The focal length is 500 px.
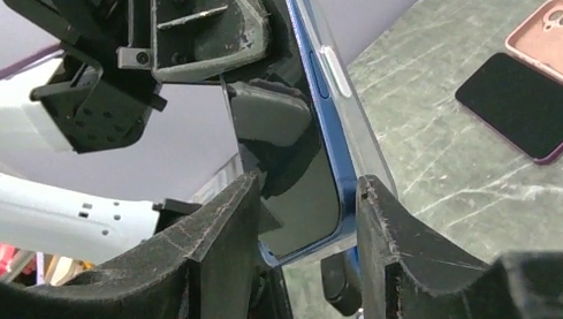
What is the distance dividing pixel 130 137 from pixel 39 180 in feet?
1.657

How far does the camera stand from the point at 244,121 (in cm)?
20.8

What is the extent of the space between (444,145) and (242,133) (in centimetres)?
34.7

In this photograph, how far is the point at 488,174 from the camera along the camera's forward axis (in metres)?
0.445

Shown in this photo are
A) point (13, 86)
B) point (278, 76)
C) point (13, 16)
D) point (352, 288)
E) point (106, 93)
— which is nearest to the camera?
point (278, 76)

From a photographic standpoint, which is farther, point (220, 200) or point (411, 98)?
point (411, 98)

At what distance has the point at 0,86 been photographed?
1.247ft

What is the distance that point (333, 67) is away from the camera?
15.8 centimetres

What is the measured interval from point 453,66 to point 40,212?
17.94 inches

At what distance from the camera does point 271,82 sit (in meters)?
0.185

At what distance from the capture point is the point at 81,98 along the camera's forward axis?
1.150ft

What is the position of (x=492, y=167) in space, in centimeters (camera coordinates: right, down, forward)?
(19.4, 0.8, 44.6)

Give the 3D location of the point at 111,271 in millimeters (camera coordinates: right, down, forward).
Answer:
(-26, 17, 80)

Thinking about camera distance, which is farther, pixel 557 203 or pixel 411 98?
pixel 411 98

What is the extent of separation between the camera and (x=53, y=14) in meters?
0.307

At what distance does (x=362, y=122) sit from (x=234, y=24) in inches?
2.81

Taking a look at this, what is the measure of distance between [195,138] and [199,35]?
590mm

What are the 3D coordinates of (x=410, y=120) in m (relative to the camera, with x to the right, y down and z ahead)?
(0.150, -0.045, 0.568)

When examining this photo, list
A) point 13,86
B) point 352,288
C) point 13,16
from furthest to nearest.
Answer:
1. point 13,16
2. point 352,288
3. point 13,86

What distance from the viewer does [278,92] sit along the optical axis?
180 millimetres

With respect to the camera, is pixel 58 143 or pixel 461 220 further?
pixel 461 220

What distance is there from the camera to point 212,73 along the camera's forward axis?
0.219m

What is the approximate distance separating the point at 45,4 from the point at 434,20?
496mm
